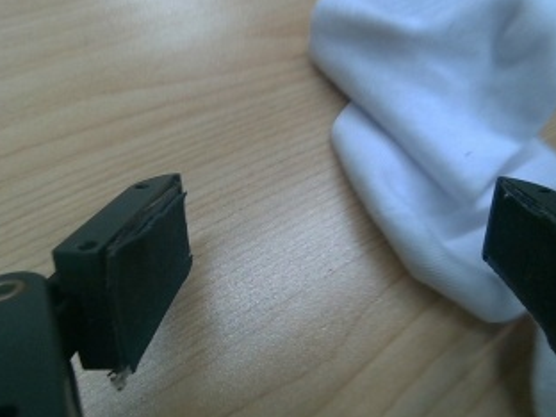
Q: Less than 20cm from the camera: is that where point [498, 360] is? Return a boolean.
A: True
